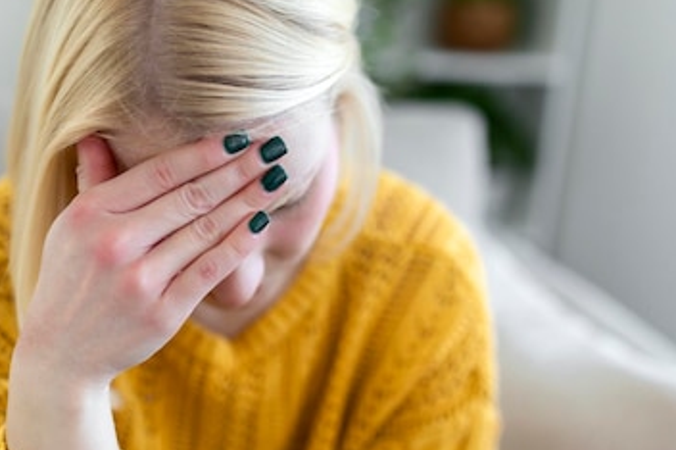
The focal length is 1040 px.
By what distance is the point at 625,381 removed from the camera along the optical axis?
107 centimetres

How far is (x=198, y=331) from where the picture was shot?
3.10 feet

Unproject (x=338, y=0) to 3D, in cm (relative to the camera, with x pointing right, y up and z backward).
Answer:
(0, 17, -80)

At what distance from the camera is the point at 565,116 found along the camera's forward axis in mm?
2311

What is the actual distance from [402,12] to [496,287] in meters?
1.13

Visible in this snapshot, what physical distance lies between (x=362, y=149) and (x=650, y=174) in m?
1.20

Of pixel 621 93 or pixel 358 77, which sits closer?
pixel 358 77

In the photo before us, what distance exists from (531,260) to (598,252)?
51cm

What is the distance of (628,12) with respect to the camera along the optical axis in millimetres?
2100

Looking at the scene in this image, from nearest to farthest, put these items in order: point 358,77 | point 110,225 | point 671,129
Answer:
point 110,225 → point 358,77 → point 671,129

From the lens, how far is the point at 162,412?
3.16 ft

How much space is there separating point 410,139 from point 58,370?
2.60 ft

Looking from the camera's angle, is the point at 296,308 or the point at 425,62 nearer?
the point at 296,308

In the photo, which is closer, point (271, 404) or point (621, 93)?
point (271, 404)

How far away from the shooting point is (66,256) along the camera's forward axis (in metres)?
0.71

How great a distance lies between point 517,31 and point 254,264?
1.74 metres

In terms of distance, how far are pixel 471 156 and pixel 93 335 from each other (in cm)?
86

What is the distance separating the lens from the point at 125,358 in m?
0.74

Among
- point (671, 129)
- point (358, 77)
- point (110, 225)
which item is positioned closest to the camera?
point (110, 225)

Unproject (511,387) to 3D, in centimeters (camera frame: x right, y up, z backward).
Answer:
(19, -17, -114)

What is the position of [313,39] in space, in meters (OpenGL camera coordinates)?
(-0.02, 0.14, -0.76)

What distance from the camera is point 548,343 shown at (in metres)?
1.18

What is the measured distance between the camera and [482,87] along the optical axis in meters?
2.49
